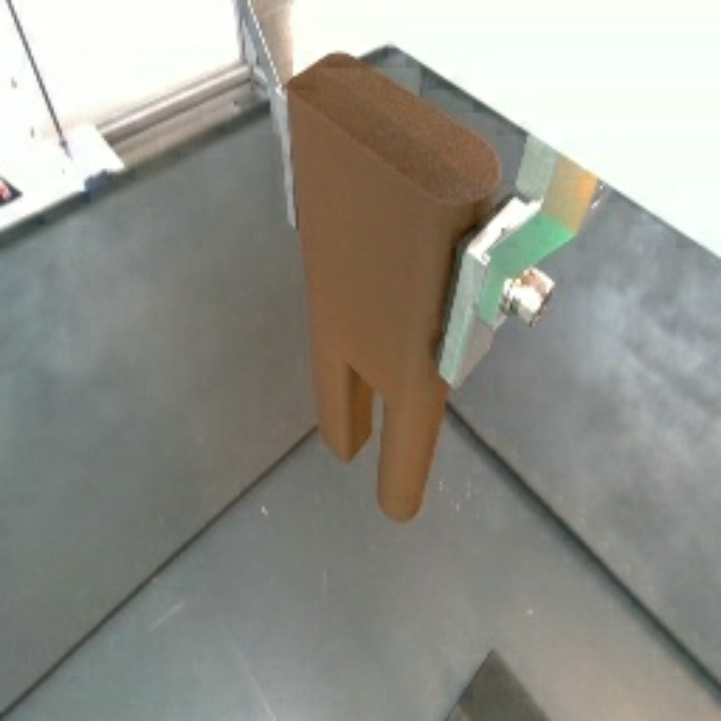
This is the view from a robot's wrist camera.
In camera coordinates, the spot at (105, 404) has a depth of 0.33 metres.
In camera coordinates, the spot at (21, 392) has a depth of 0.30 metres.
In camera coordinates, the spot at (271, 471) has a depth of 0.41 metres.
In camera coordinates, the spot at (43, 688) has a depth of 0.32 metres.
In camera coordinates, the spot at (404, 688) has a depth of 0.32 metres.
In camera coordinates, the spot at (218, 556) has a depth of 0.37 metres.
